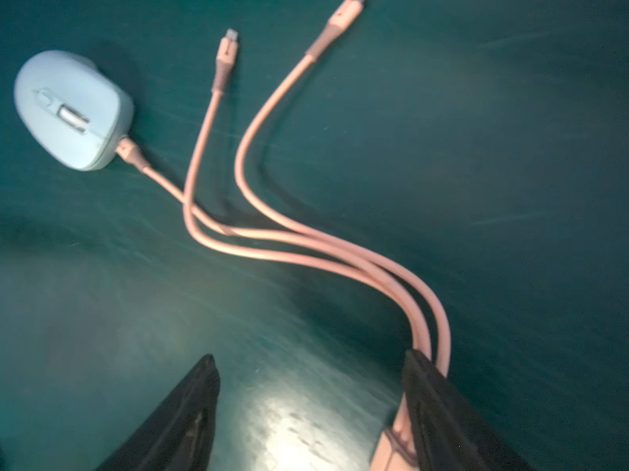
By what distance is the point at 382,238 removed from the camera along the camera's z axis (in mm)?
115

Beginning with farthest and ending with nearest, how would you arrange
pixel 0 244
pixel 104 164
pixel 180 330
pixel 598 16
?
pixel 0 244, pixel 104 164, pixel 180 330, pixel 598 16

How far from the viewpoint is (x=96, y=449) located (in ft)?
0.52

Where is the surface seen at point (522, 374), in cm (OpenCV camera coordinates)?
(7.0, 4.4, 9.6)

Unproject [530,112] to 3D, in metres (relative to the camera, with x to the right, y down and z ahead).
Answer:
(0.081, -0.043, 0.101)

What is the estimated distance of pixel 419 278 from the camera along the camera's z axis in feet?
0.34

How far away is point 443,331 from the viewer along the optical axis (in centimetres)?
10.0

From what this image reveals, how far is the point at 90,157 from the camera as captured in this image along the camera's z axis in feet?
0.53

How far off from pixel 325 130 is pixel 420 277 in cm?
7.5

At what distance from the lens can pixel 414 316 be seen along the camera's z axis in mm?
101

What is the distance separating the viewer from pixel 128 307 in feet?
0.53

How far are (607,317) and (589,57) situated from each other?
8.4 centimetres

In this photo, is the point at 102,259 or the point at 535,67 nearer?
the point at 535,67

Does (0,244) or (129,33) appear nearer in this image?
(129,33)

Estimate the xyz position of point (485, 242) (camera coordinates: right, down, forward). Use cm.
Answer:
(6.3, 0.2, 10.2)

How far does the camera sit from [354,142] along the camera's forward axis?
122mm

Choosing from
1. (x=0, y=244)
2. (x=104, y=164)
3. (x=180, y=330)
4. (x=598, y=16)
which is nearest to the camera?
(x=598, y=16)

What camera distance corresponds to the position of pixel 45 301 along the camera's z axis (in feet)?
0.63

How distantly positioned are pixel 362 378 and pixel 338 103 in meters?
0.12

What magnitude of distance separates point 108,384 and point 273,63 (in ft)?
0.66

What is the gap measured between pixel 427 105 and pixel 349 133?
0.03 metres

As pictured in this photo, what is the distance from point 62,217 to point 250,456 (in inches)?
8.06

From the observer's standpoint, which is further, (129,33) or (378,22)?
(129,33)
